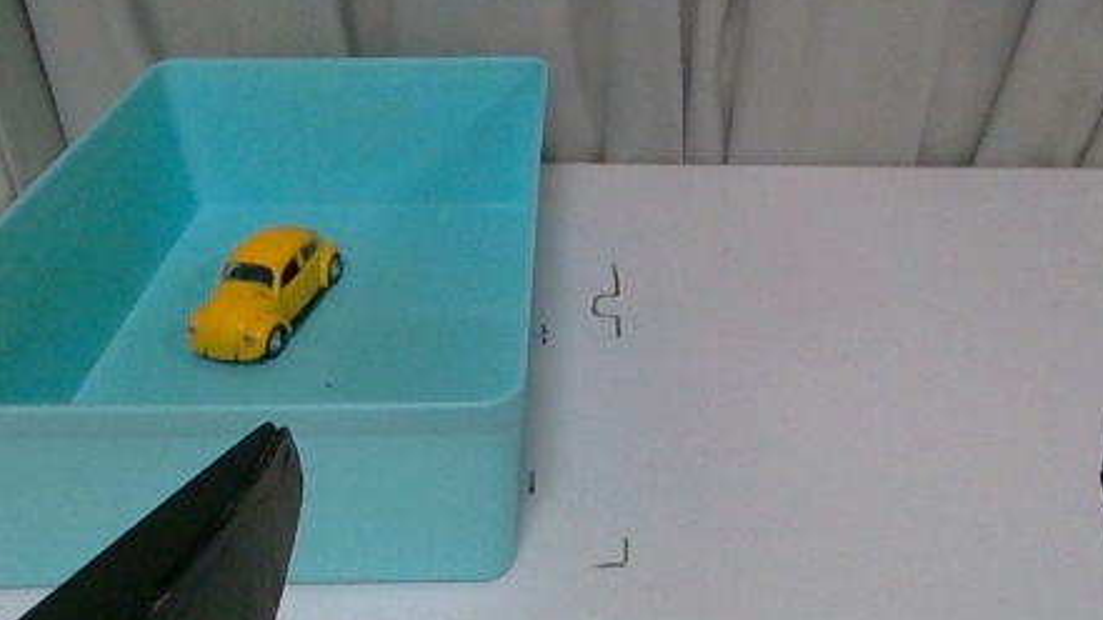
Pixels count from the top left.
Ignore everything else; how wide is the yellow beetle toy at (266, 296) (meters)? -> around 0.045 meters
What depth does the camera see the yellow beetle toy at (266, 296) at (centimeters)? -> around 49.9 centimeters
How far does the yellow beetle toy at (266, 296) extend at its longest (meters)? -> around 0.083 meters
